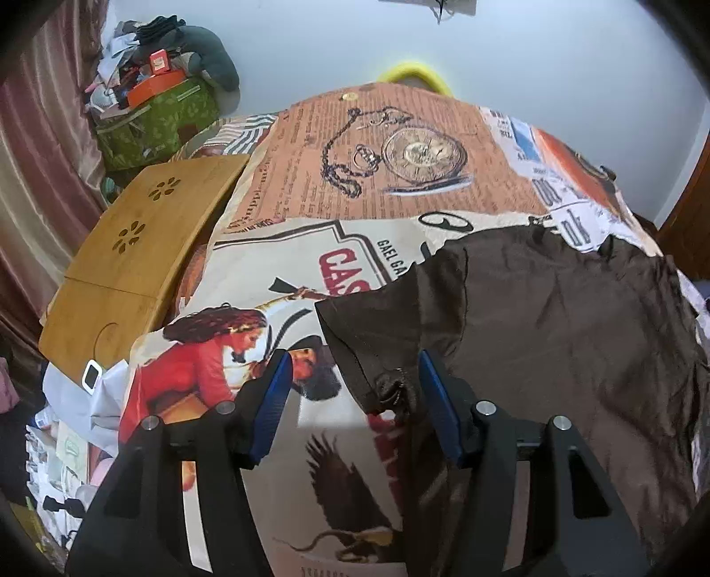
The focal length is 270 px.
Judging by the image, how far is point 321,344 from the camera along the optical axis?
0.607 feet

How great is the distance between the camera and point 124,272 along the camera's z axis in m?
0.30

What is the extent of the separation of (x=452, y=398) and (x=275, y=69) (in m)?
1.42

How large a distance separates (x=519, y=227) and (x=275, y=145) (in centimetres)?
37.7

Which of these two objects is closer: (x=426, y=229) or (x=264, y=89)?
(x=426, y=229)

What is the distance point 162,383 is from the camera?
145 millimetres

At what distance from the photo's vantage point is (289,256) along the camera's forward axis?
278 mm

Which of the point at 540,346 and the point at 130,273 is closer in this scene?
the point at 540,346

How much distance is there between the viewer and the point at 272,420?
8.5 cm

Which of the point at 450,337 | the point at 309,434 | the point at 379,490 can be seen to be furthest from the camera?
the point at 450,337

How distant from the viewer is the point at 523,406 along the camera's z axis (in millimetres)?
116

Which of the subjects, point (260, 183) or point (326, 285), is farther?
point (260, 183)

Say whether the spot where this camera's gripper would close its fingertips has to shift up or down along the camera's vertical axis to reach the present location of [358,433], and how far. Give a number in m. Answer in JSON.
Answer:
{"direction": "down", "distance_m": 0.046}

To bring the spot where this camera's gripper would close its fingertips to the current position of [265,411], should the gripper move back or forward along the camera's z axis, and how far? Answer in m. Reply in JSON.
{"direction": "back", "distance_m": 0.049}

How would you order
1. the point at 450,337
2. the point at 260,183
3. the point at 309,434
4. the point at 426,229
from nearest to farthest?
the point at 309,434 < the point at 450,337 < the point at 426,229 < the point at 260,183

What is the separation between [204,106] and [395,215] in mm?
1281

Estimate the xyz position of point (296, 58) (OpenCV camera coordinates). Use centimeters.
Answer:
(-26.9, -103.3, 88.9)

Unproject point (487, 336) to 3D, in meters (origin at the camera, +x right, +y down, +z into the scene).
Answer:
(0.080, 0.029, 0.149)

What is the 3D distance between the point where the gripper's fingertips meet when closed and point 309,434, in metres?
0.06

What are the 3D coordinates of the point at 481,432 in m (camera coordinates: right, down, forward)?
(0.037, 0.043, 0.066)

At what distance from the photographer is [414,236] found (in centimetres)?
27.9

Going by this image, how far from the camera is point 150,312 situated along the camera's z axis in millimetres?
275

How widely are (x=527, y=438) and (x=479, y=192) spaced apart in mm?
317

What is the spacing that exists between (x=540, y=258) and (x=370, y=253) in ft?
0.54

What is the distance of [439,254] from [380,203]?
131 mm

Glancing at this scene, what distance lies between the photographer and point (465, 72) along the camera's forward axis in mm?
853

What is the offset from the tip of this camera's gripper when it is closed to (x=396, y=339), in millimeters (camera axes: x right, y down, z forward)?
(26, -1, 42)
